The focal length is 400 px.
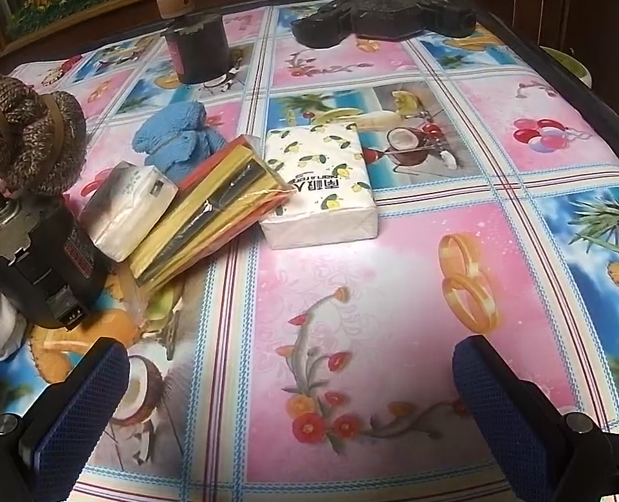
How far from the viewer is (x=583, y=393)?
0.402ft

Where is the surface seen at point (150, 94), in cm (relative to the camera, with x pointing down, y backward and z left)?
(-15.2, -34.3, 15.4)

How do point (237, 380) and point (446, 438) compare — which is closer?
point (446, 438)

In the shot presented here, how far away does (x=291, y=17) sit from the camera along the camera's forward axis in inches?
17.61

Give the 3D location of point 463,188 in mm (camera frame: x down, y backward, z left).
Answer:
(-33, -203, -84)

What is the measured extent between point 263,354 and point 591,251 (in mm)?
165

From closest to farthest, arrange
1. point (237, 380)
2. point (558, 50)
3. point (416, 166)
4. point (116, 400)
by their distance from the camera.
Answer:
point (116, 400) → point (237, 380) → point (416, 166) → point (558, 50)

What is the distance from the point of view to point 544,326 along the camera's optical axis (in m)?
0.144

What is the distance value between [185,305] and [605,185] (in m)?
0.245

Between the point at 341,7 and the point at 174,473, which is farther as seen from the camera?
the point at 341,7

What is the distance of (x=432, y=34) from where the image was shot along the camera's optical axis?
0.362m

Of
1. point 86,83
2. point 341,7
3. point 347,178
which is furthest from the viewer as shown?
point 86,83

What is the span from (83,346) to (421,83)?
29.4 cm

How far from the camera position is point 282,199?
17.2 cm

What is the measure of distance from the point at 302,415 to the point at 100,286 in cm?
12.1

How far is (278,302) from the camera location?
0.567ft

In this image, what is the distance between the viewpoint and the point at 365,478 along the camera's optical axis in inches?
4.72

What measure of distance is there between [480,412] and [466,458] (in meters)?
0.041

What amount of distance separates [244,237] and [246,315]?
0.047m

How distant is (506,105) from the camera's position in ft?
0.833

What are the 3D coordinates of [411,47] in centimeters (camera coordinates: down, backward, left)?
(-19.5, -33.9, -10.1)

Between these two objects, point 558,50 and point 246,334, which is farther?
point 558,50

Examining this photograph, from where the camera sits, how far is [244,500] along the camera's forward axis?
11.8 centimetres
